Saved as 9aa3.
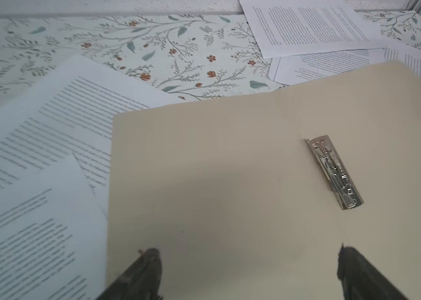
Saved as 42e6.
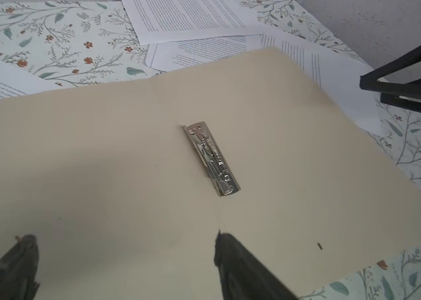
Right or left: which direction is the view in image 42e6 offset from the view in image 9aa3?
right
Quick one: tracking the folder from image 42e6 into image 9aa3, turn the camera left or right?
right
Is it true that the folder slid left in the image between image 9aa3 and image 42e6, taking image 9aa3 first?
yes
